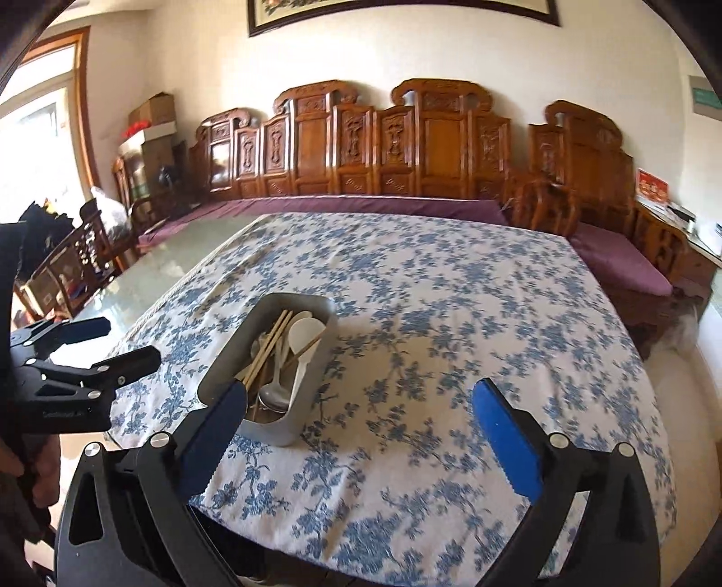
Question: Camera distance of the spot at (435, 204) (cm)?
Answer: Close to 116.8 cm.

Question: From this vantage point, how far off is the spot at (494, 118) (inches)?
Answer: Roughly 40.2 in from the viewpoint.

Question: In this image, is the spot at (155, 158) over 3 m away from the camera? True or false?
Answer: false

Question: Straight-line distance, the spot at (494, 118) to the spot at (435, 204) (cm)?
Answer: Around 58.1 cm, point to point.

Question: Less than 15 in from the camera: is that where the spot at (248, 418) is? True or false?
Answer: true

